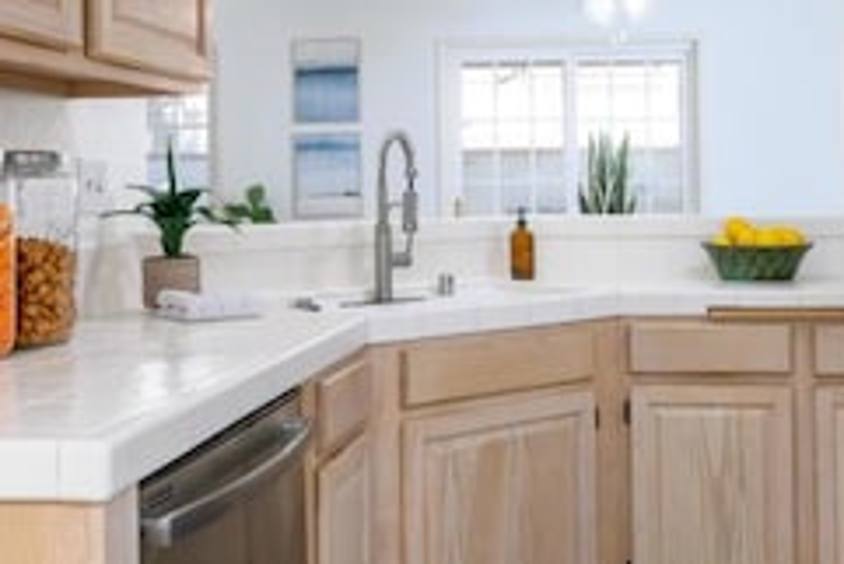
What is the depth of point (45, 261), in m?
1.773
